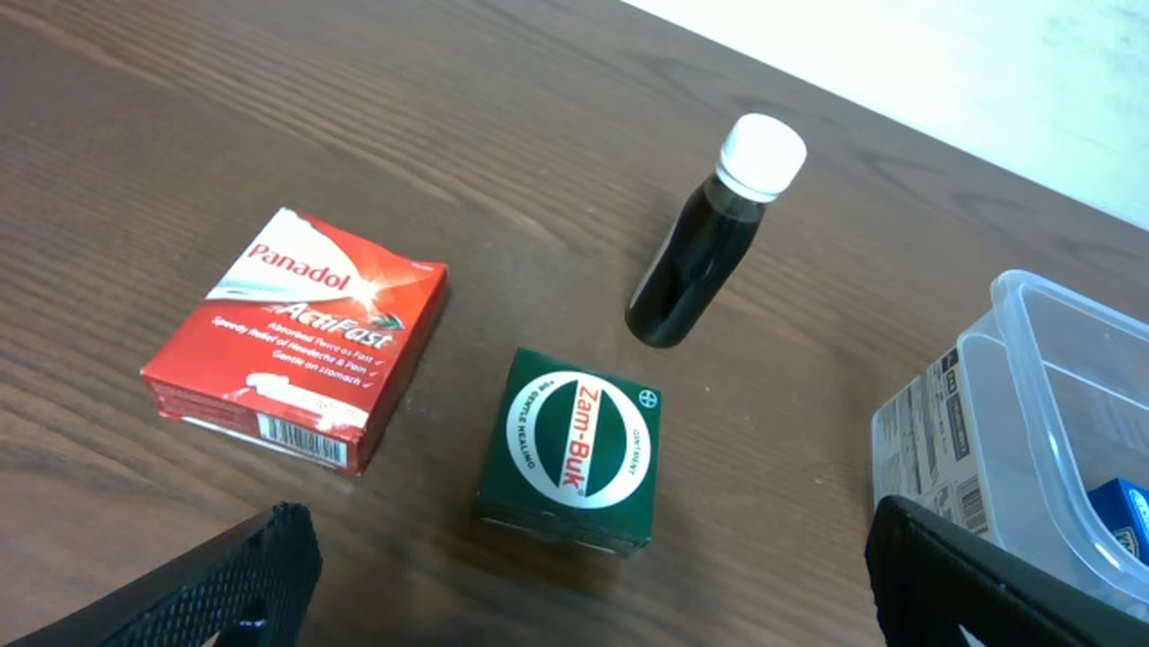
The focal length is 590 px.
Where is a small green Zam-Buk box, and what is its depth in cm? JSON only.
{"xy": [571, 459], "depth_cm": 21.1}
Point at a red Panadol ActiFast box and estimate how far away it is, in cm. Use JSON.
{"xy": [280, 369], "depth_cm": 19.4}
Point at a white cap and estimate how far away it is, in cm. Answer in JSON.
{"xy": [763, 150], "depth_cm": 21.8}
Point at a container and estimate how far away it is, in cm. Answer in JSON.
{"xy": [1015, 425], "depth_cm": 20.9}
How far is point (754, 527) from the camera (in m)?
0.243
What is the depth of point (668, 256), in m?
0.254
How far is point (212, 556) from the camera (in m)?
0.072
